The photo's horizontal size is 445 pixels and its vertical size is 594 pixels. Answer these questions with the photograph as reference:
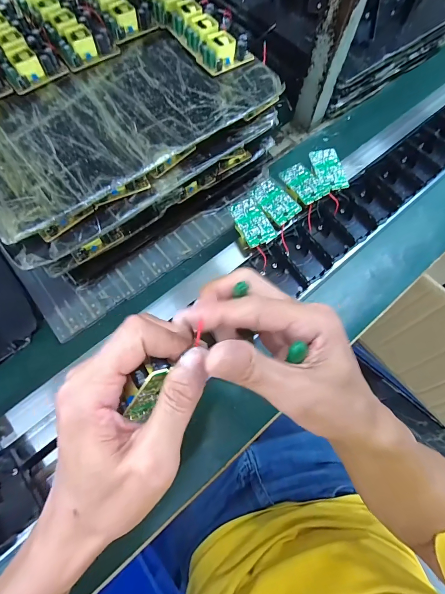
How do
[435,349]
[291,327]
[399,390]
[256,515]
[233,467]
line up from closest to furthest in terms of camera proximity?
[291,327] < [256,515] < [233,467] < [435,349] < [399,390]

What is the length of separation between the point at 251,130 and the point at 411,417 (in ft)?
2.644

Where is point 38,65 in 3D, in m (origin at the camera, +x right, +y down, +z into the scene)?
(-0.207, -0.260, 0.342)

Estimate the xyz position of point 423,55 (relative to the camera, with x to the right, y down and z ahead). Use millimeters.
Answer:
(394, -471, 593)

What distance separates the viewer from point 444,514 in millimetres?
275

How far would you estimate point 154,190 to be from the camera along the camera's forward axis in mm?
338

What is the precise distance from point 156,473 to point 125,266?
331mm

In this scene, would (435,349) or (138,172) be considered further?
(435,349)

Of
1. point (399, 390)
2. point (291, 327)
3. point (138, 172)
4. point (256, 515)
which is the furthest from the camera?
point (399, 390)

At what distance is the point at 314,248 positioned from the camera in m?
0.382

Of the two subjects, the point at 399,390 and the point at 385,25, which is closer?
the point at 385,25

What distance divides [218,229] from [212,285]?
265 mm

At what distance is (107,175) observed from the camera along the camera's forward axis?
12.08 inches

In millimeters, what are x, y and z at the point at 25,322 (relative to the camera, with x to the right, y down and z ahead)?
(-261, 33, 402)

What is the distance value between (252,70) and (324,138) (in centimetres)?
22.5

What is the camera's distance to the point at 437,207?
0.486 m

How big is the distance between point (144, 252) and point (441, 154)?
1.497 feet

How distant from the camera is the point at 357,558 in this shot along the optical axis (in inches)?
14.03

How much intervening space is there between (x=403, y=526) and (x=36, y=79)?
613 mm

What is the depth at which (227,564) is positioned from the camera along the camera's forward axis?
0.407m

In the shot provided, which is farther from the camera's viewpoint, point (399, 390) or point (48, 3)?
point (399, 390)

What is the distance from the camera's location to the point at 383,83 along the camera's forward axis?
1.899 feet

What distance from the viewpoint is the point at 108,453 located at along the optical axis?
152 mm
